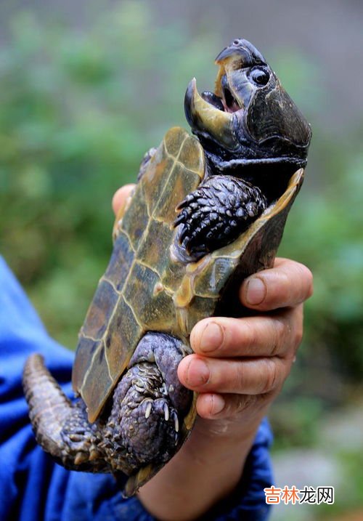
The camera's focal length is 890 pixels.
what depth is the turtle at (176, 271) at 15.9 inches
